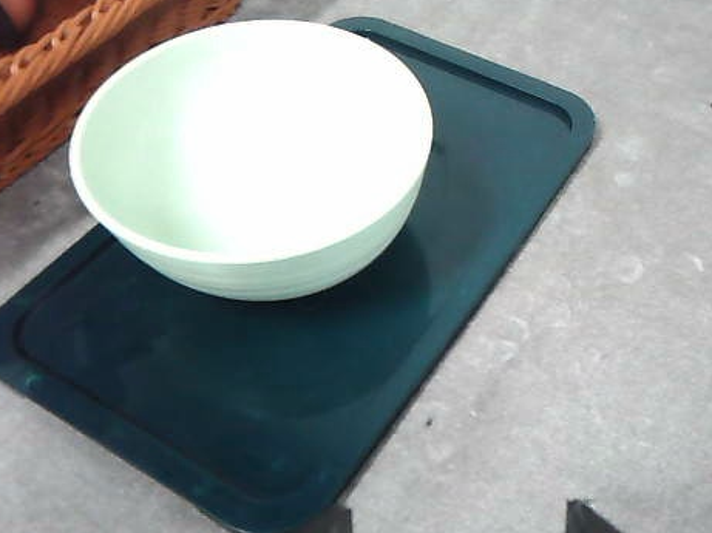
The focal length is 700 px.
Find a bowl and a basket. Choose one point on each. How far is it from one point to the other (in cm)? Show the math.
Bowl: pixel (250, 155), depth ≈ 31.8 cm
Basket: pixel (14, 113), depth ≈ 30.1 cm
Offset in the image plane ≈ 9.8 cm
Depth offset = 31.8 - 30.1 = 1.7 cm
Total distance = √(offset in the image plane² + depth offset²) = √(9.8² + 1.7²) = 9.9 cm
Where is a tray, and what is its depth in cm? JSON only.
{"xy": [254, 407], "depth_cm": 27.0}
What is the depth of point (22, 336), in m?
0.284
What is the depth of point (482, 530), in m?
0.251
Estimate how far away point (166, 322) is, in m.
0.290
